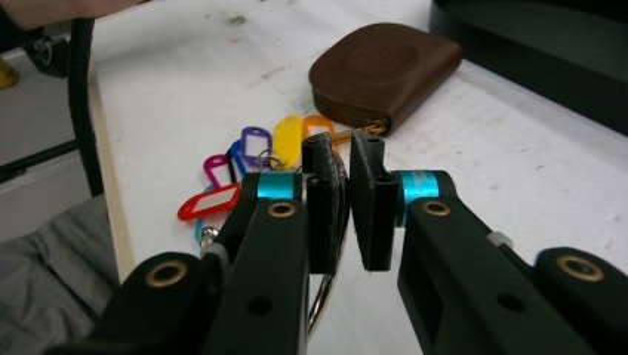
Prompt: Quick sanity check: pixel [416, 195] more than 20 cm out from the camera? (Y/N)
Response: N

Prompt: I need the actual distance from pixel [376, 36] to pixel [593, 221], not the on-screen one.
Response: I get 18.8 cm.

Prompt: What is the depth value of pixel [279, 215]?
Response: Estimated at 7.0 cm.

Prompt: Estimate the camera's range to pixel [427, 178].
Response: 8.4 cm, roughly.

